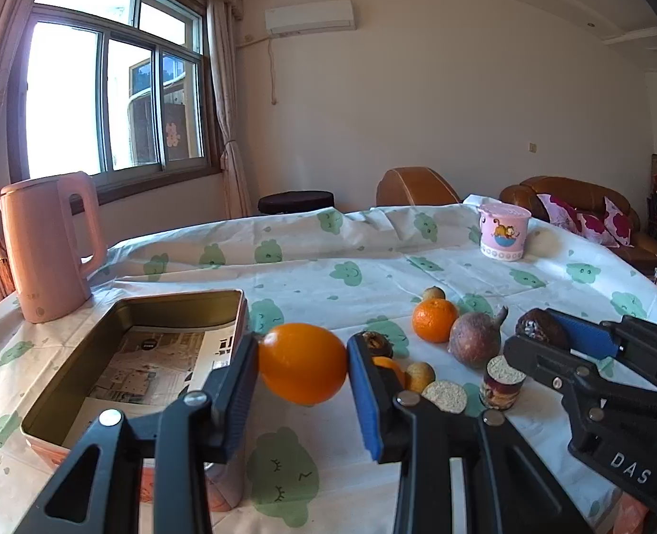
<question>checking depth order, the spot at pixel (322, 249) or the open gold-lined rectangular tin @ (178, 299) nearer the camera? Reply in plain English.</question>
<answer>When the spot at pixel (322, 249) and the open gold-lined rectangular tin @ (178, 299) are compared by distance to the camera, the closer is the open gold-lined rectangular tin @ (178, 299).</answer>
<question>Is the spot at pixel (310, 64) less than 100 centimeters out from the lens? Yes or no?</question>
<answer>No</answer>
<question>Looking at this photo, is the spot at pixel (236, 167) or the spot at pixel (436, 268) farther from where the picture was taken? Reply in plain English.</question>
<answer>For the spot at pixel (236, 167) versus the spot at pixel (436, 268), the deeper object is the spot at pixel (236, 167).</answer>
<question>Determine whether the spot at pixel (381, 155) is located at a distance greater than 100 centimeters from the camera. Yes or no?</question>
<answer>Yes</answer>
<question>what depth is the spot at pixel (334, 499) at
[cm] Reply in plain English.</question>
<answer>In this image, the depth of the spot at pixel (334, 499) is roughly 12.4 centimeters.</answer>
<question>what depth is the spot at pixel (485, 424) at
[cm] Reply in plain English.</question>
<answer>The spot at pixel (485, 424) is at a depth of 6.4 centimeters.</answer>
